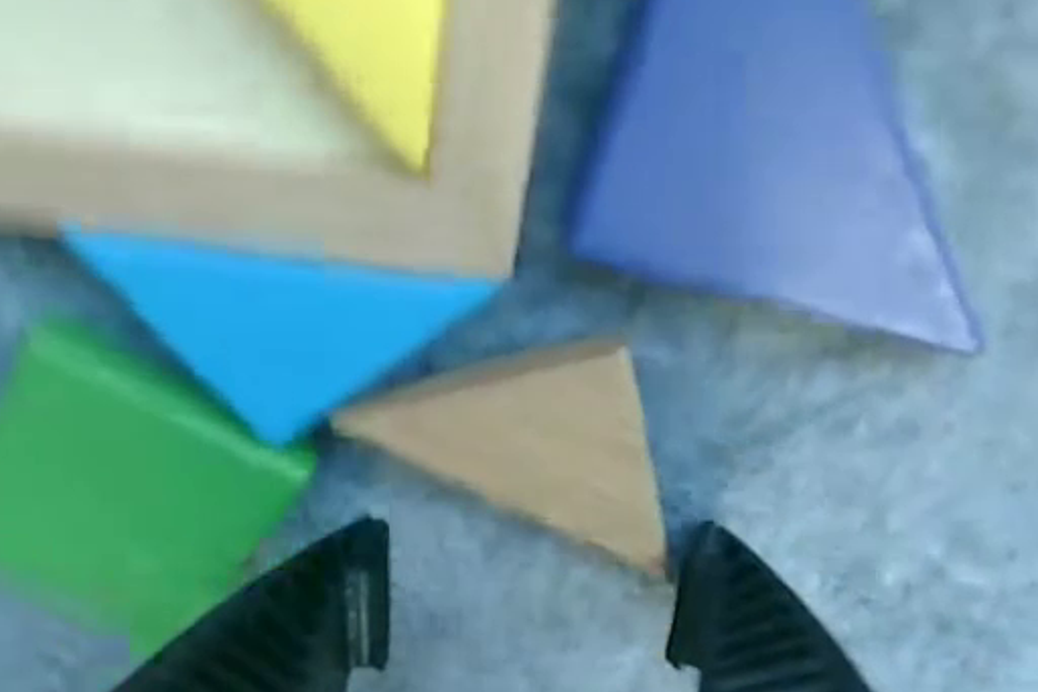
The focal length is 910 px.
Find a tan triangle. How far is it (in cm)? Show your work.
Position in the image: (534, 439)
Edge pixels: (495, 504), (565, 346)
Size in the image = sqrt((565 - 495)**2 + (504 - 346)**2) = 173 px
Real size ~ 2.1 cm
Depth = focal length * real size / size in the image = 910 * 2.1 / 173 = 11.0 cm
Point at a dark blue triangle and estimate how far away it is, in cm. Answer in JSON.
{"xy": [767, 155], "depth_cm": 9.5}
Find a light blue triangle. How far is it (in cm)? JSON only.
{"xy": [270, 323], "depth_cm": 10.5}
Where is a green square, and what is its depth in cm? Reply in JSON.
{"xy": [120, 486], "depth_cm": 11.6}
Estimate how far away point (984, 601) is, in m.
0.13
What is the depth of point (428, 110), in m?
0.09
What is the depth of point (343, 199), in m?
0.10
